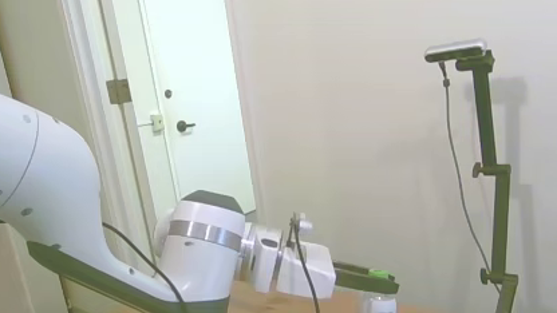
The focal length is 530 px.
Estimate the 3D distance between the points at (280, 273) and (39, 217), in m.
0.304
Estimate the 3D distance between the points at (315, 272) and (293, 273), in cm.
2.8
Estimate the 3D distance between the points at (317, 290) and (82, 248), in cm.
29.4
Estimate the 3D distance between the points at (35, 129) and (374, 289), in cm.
48.3
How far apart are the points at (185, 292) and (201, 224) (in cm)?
8.5
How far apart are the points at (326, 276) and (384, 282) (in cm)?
12.1
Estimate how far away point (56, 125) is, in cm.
51.2
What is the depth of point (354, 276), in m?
0.745
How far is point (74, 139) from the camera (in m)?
0.519
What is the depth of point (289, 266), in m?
0.681
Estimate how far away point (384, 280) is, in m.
0.753
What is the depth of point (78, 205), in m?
0.516
